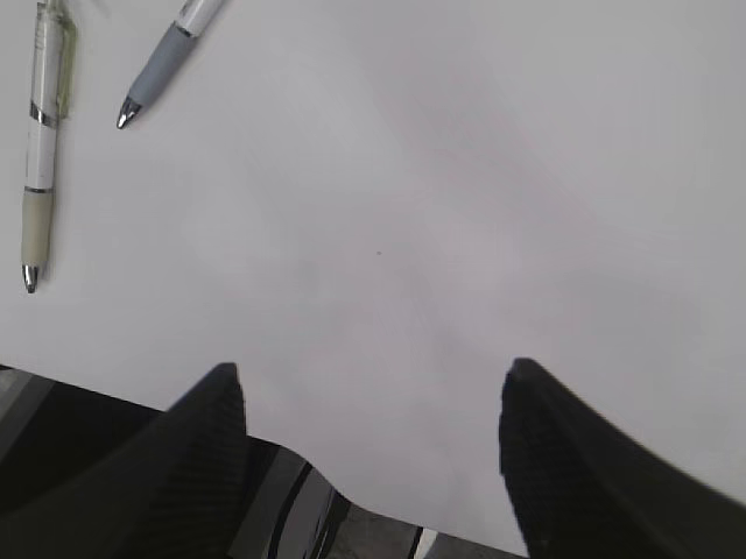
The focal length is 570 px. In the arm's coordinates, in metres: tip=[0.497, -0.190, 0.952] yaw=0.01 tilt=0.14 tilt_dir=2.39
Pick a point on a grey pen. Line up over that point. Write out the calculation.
Grey pen: pixel (177, 43)
Going straight down, the gripper lands at: (396, 201)
Offset right in the image ≈ -0.096 m
Offset up in the image ≈ 0.070 m
Image right, in the arm's axes = (cos(yaw), sin(yaw)) = (cos(0.01), sin(0.01)) = (1.000, 0.010)
Image up, in the arm's axes = (-sin(yaw), cos(yaw)) = (-0.010, 1.000)
Move = offset right * image right + offset up * image up = -0.096 * (1.000, 0.010) + 0.070 * (-0.010, 1.000) = (-0.097, 0.069) m
Target = tip + move = (0.497, -0.190) + (-0.097, 0.069) = (0.400, -0.121) m
Distance to move = sqrt((-0.097)^2 + 0.069^2) = 0.119 m
Lined up before moving (within 0.02 m)? 0.119 >= 0.02, so no
